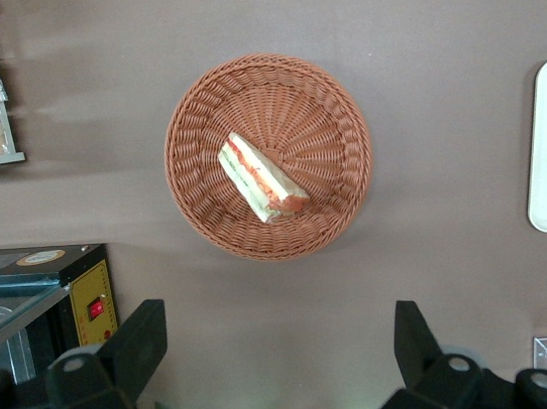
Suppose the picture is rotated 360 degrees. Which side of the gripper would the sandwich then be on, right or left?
left

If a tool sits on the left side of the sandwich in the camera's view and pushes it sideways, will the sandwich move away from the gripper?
no

